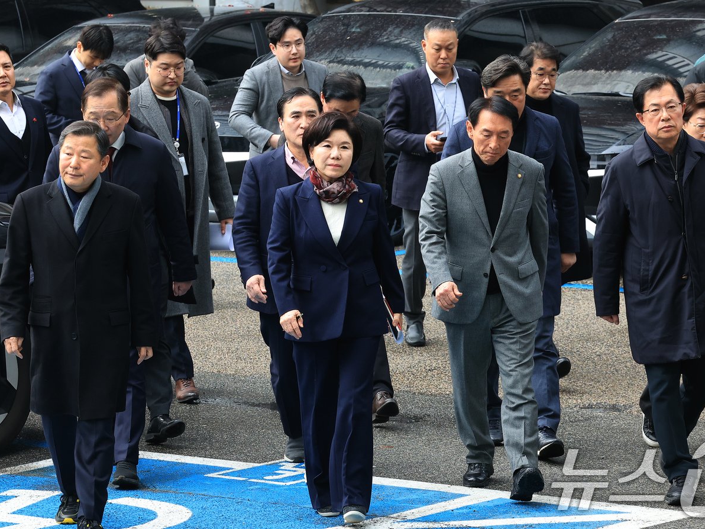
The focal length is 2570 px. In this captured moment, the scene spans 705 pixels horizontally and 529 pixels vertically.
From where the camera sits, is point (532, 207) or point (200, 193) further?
point (200, 193)

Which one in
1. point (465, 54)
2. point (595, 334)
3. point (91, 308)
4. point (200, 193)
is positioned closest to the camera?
point (91, 308)

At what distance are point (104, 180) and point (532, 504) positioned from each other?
2.38 meters

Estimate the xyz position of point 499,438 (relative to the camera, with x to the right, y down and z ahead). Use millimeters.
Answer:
(753, 893, 13174)

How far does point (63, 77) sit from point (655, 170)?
266 inches

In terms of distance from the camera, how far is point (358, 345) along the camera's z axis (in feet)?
35.9

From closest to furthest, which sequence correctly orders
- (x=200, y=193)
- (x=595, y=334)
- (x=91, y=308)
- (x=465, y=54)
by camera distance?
(x=91, y=308) → (x=200, y=193) → (x=595, y=334) → (x=465, y=54)

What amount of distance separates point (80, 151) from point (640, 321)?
8.57ft

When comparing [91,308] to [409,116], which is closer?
[91,308]

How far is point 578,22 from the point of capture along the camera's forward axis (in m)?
26.9

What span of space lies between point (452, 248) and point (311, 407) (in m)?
1.15

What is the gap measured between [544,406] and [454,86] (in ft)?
14.4

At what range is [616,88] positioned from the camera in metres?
22.2

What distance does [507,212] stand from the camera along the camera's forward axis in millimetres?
11542

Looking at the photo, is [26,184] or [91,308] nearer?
[91,308]

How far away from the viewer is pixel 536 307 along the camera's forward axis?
11650 millimetres

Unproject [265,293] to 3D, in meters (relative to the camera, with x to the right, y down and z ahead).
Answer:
(-0.41, 0.14, 12.18)

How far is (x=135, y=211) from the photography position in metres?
10.9

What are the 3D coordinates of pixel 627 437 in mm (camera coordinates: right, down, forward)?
(1426, 896, 13310)

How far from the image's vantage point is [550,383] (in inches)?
507

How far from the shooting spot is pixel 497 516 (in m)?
10.7

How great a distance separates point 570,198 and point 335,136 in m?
2.67

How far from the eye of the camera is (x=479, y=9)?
83.5 feet
